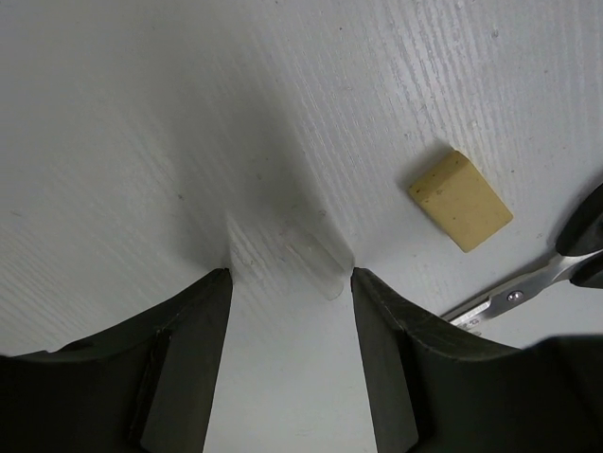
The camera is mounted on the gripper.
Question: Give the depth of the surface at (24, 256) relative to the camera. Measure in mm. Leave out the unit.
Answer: 136

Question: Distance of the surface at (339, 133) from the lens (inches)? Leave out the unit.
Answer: 4.8

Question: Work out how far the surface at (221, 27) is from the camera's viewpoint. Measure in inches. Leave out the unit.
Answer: 4.1

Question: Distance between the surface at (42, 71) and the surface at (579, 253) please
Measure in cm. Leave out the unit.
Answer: 20.2

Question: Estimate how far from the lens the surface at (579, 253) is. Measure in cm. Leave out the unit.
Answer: 15.0

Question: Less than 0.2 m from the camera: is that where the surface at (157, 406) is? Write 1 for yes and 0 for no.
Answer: 1

